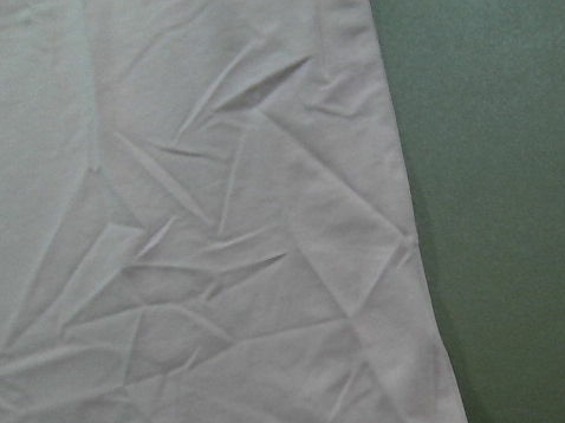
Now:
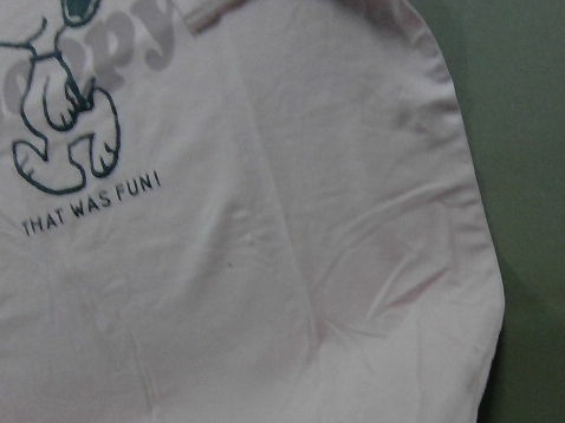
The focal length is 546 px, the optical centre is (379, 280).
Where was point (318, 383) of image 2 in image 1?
out of view
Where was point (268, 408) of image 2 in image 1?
out of view
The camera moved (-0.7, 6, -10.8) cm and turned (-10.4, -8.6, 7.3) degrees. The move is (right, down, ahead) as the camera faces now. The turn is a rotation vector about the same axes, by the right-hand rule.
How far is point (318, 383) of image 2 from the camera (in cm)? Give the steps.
Match in image 1: out of view, so can't triangulate
Depth by eye ≈ 31.9 cm
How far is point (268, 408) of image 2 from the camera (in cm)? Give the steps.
Match in image 1: out of view, so can't triangulate
Depth by eye ≈ 32.8 cm
